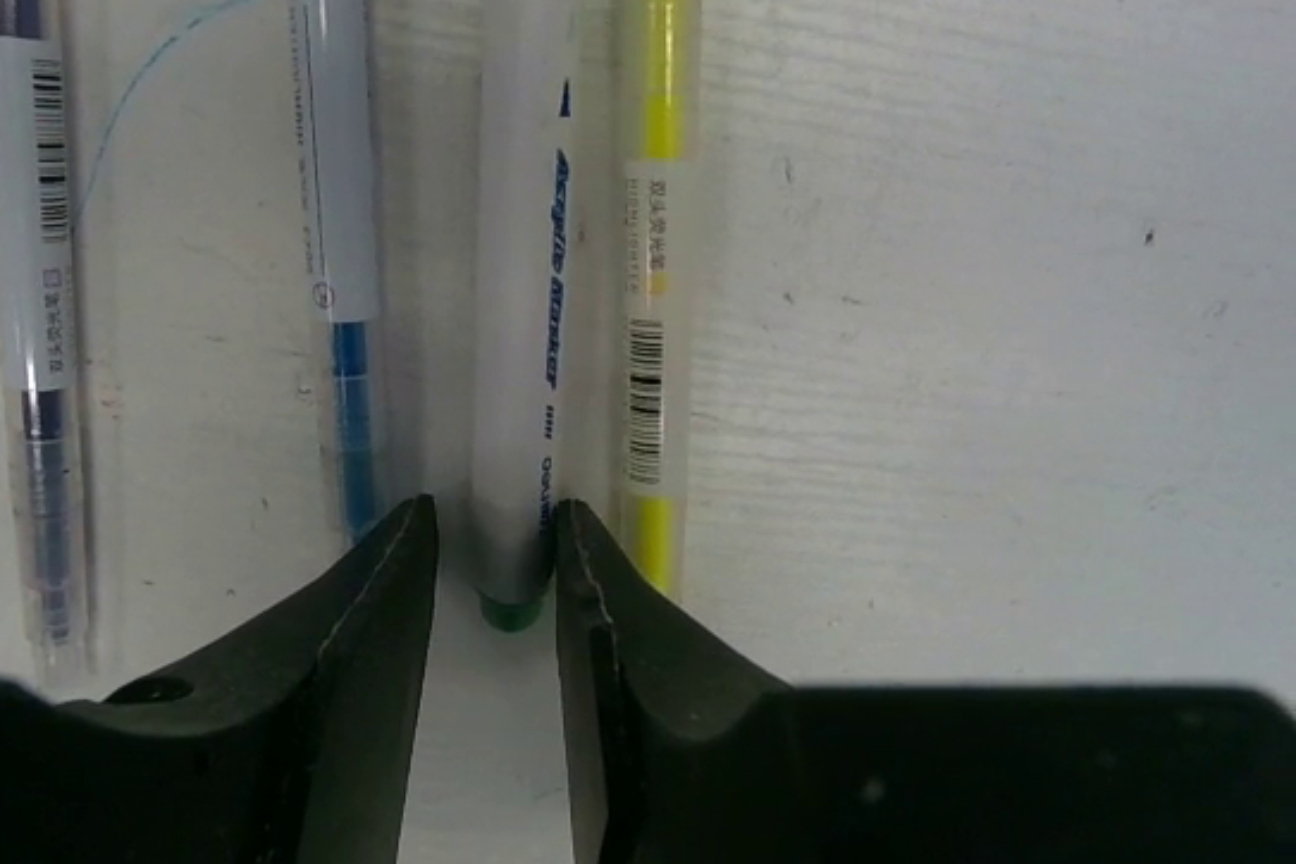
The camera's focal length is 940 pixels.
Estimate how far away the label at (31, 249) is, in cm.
13.0
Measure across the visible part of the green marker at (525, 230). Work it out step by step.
Actual span ~ 1.2 cm
Edge pixels: (477, 228), (563, 232)
Span in the image = sqrt((563 - 477)**2 + (232 - 228)**2) = 86 px
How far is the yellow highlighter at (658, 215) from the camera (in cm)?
12.7
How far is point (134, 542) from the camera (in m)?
0.151
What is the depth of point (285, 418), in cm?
14.4
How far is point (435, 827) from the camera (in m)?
0.169
